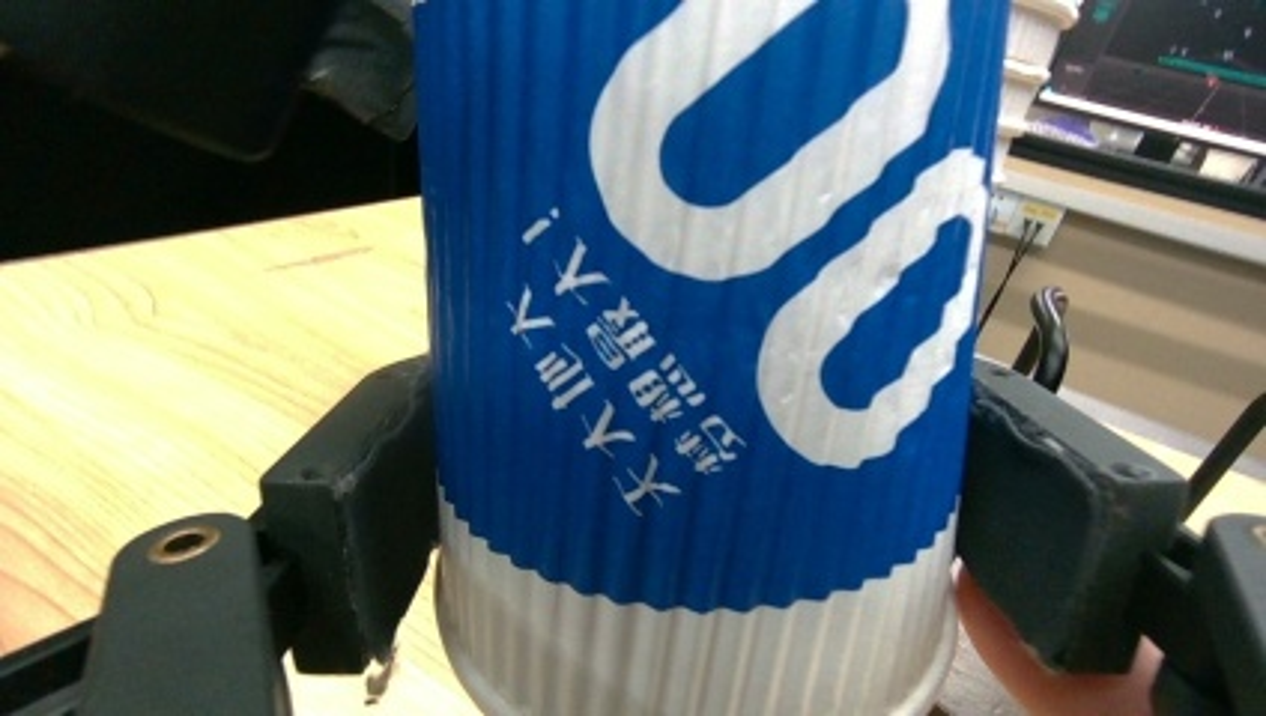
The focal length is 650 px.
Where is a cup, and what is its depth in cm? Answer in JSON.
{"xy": [706, 159], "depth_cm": 5.2}
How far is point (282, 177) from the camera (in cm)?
115.4
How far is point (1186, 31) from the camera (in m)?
1.387
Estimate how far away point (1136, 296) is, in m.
1.285
